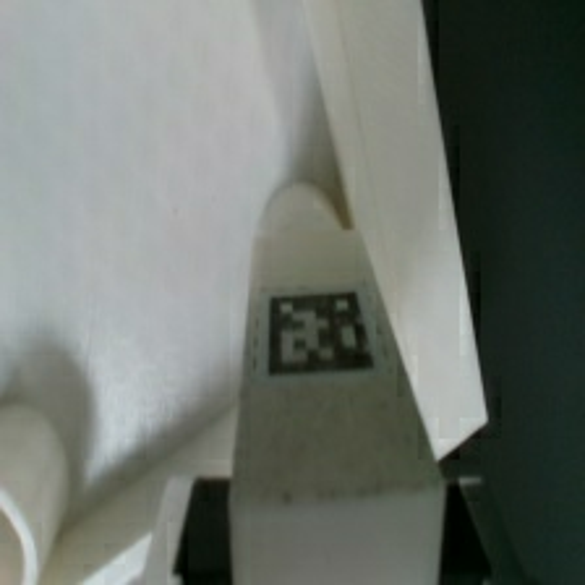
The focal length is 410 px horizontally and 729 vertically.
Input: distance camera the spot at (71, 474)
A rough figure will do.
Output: 16cm
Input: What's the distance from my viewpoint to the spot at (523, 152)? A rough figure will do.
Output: 15cm
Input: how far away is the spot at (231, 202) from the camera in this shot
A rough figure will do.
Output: 14cm
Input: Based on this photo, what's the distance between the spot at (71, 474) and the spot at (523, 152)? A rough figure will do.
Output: 18cm
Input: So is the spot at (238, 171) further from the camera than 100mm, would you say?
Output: yep
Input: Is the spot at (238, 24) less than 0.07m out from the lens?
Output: nope
